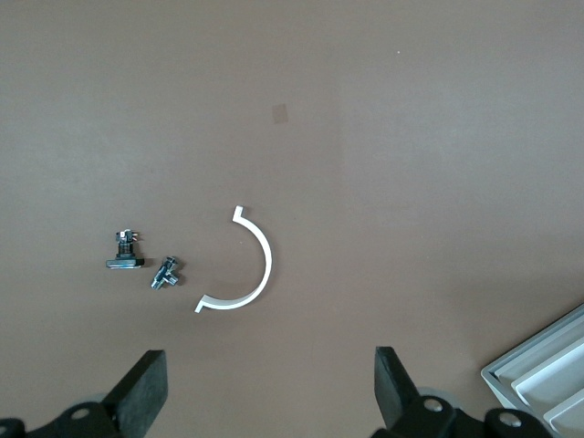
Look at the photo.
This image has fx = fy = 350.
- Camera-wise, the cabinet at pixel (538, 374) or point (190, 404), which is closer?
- the cabinet at pixel (538, 374)
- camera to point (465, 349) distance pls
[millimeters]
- approximately 613 mm
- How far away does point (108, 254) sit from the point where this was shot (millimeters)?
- approximately 597 mm
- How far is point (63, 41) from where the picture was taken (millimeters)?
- approximately 561 mm
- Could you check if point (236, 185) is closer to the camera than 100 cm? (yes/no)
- yes
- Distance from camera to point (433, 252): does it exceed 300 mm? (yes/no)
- yes
